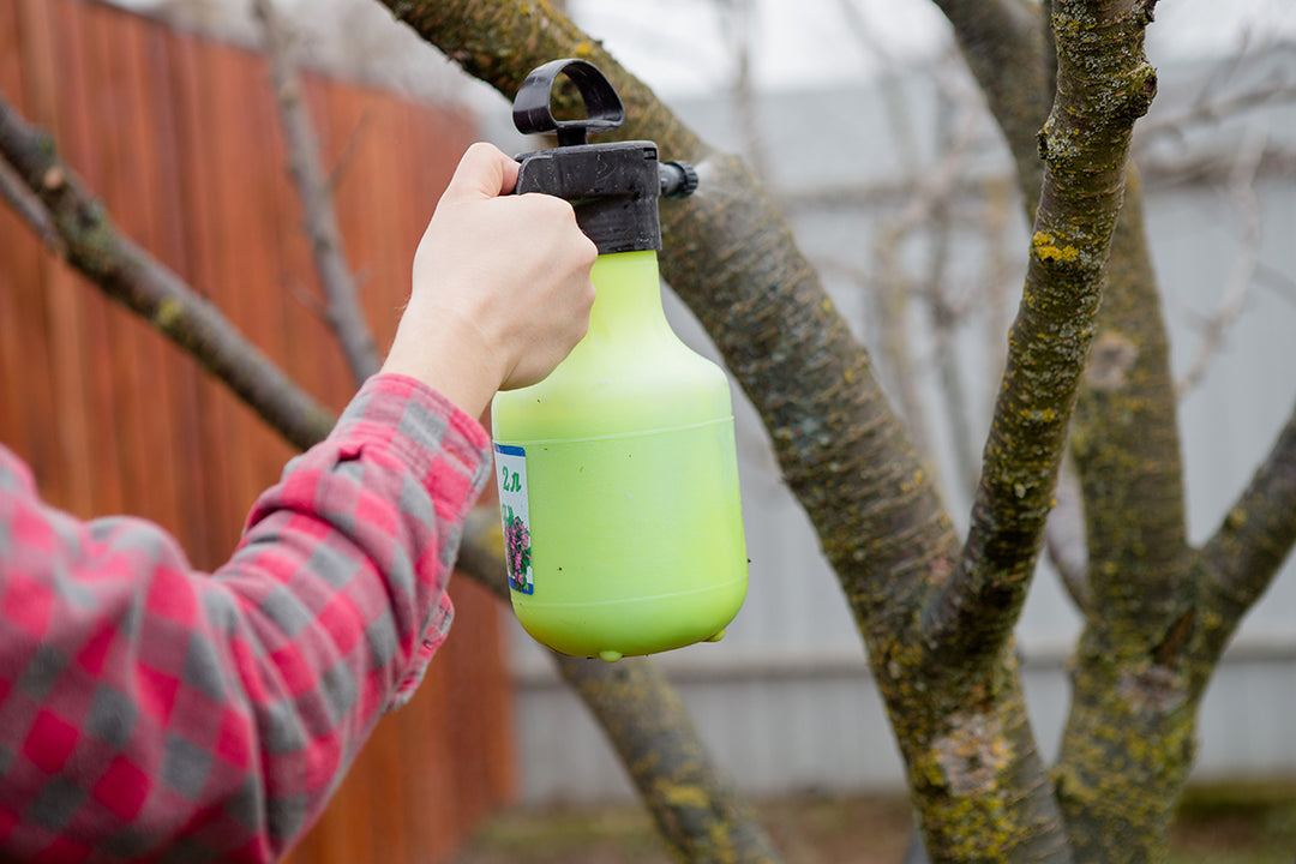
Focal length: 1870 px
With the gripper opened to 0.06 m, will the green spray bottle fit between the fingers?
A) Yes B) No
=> B
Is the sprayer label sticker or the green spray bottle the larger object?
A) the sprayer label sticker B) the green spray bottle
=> B
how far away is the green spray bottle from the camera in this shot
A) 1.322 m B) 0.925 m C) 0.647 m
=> B
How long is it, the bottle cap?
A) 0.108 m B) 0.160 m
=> A
